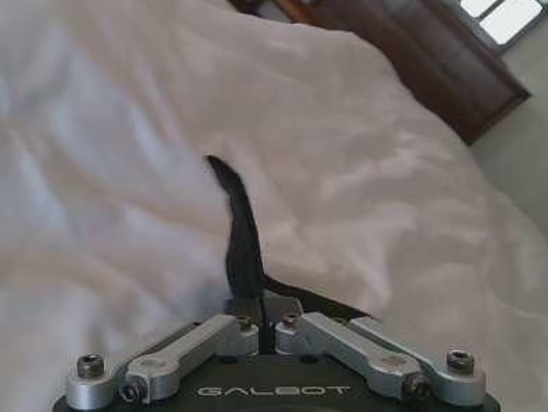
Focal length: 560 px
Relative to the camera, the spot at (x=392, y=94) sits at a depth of 127.8 cm.
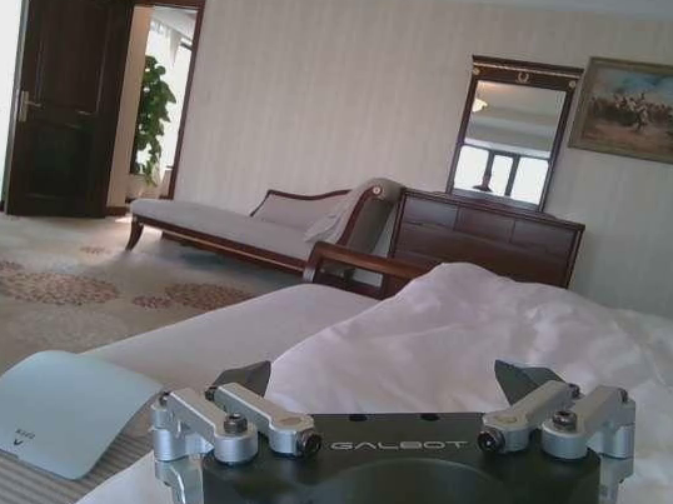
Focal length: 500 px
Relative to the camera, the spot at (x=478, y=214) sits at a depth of 306.2 cm.
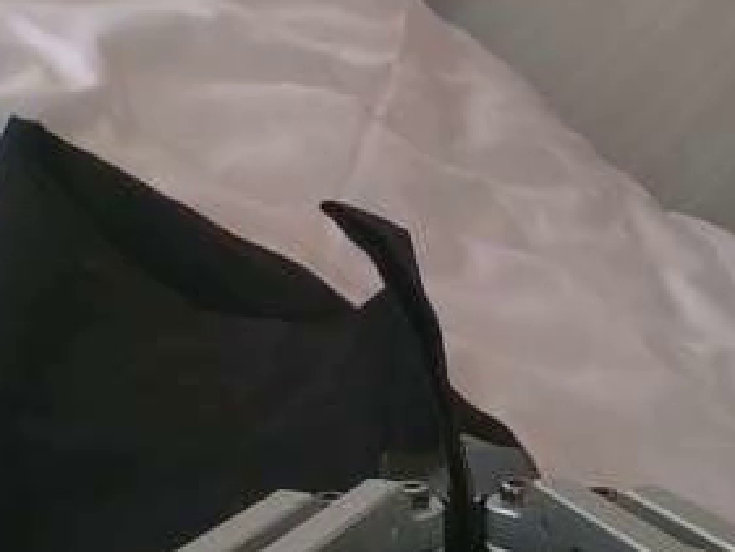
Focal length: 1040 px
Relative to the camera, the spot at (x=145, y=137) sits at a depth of 40.5 cm.
